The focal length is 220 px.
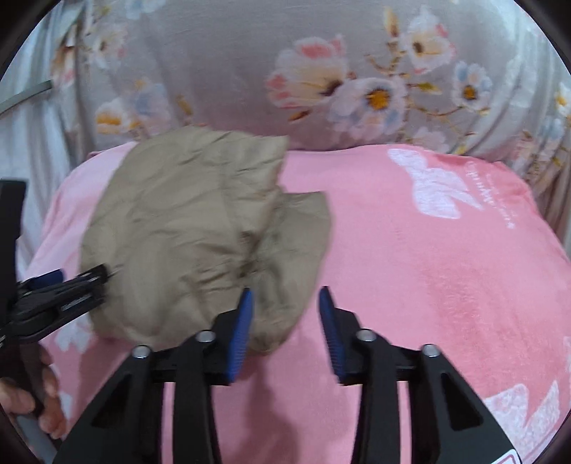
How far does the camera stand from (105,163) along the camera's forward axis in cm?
42.3

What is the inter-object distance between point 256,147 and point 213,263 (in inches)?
6.23

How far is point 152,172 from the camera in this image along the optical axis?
0.229 m

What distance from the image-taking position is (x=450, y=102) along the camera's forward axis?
0.376 meters

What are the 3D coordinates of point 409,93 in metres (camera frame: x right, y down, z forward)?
(0.302, -0.359, 0.394)

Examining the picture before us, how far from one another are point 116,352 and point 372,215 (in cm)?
41.6

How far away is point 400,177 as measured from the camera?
422 millimetres

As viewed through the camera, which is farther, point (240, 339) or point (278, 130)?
point (278, 130)

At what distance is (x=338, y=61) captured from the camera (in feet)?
1.091

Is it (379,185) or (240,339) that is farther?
(379,185)

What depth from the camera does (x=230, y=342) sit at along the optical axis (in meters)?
0.074

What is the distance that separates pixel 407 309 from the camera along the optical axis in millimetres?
218

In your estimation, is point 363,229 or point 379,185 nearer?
point 363,229

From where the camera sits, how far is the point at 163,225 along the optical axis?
0.189 meters

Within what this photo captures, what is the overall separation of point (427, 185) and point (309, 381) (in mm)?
450

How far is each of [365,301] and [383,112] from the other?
461 mm

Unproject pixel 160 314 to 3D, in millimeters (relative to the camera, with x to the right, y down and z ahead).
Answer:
(-109, 66, 162)

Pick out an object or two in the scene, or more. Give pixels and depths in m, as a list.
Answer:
- pink blanket [428, 268]: 0.257 m
- grey floral fabric [321, 70]: 0.352 m
- jacket [199, 235]: 0.185 m
